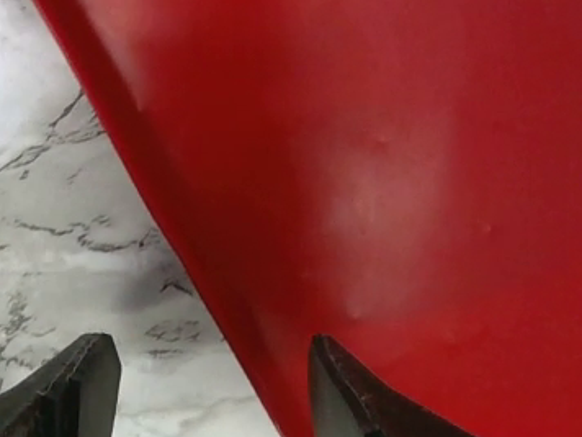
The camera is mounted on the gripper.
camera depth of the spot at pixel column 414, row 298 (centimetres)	16.6
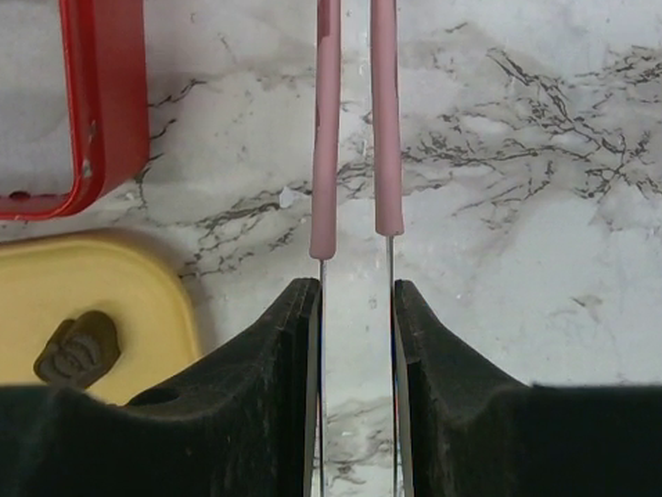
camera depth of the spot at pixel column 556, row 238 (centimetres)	22.0
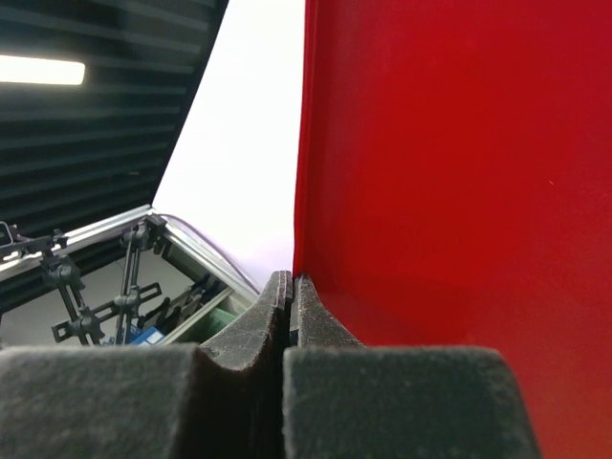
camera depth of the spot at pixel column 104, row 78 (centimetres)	265.0
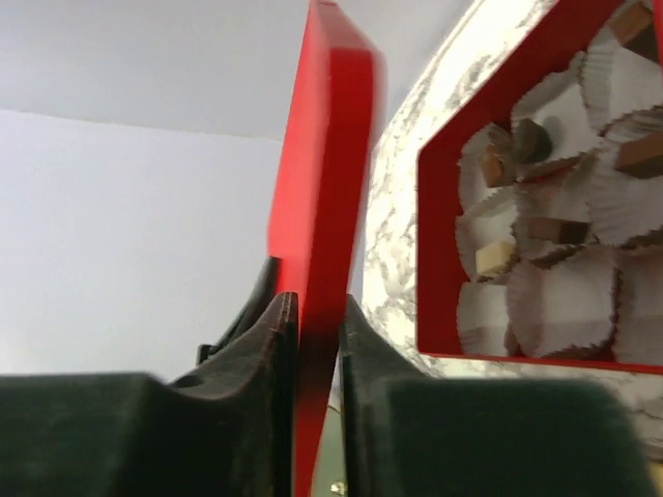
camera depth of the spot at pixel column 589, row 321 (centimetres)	25.1
